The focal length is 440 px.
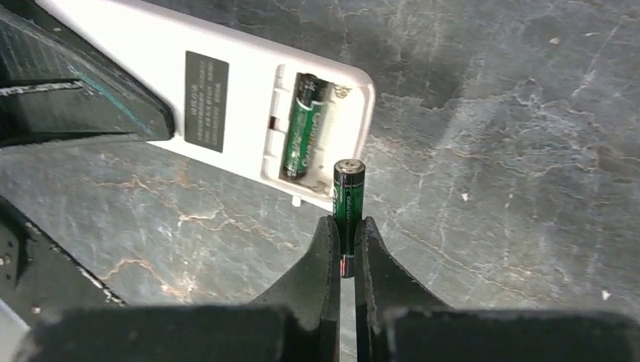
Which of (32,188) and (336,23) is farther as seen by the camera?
(32,188)

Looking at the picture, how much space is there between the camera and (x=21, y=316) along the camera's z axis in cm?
44.8

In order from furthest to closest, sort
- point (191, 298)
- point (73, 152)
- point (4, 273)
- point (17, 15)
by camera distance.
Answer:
1. point (4, 273)
2. point (73, 152)
3. point (191, 298)
4. point (17, 15)

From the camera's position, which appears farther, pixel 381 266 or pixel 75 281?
pixel 75 281

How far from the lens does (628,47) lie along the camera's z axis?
5.99 inches

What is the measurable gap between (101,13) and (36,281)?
1.142 feet

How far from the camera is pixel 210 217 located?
287mm

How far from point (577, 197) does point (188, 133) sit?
0.16 meters

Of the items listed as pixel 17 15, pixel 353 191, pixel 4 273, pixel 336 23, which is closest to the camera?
pixel 353 191

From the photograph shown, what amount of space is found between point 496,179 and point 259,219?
0.14 meters

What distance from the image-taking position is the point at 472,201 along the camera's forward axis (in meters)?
0.20

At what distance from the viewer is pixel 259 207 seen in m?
0.26

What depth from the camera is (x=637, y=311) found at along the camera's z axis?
0.17 metres

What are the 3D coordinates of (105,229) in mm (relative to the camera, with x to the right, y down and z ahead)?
(-163, 37, 348)

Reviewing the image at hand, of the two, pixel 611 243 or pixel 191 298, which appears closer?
pixel 611 243

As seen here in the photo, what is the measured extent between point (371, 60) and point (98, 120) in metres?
0.12

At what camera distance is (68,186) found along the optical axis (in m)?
0.36

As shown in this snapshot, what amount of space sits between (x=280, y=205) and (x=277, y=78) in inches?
4.45

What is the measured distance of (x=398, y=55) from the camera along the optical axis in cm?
19.8

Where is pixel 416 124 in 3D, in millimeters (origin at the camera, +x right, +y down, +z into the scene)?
(45, -27, 201)

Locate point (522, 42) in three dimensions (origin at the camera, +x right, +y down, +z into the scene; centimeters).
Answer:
(8.2, -5.6, 17.0)

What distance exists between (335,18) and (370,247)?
0.446 ft

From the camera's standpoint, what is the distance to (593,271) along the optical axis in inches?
7.01
